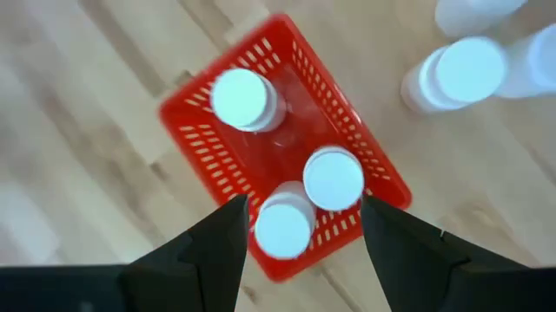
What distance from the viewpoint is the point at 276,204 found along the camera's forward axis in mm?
165

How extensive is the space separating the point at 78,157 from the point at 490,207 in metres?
0.372

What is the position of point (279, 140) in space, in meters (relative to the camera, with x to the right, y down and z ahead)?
(-0.001, -0.015, 0.242)

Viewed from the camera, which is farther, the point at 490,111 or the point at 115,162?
the point at 115,162

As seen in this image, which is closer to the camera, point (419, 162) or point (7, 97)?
point (419, 162)

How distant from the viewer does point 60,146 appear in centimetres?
27.9

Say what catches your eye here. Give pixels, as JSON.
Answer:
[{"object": "basket", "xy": [367, 167]}]

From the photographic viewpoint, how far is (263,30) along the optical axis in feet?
0.608

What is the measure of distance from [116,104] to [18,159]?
130 millimetres

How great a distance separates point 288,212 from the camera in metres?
0.162

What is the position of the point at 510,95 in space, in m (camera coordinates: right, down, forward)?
(0.167, -0.045, 0.202)

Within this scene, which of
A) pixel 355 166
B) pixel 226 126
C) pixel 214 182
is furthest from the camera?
pixel 226 126

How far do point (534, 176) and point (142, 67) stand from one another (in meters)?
0.338

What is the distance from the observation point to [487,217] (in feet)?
0.718

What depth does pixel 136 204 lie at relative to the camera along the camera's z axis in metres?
0.272

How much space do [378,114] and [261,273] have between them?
17.3cm

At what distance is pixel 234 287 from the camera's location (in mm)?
84

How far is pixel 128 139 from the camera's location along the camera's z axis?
0.266 meters
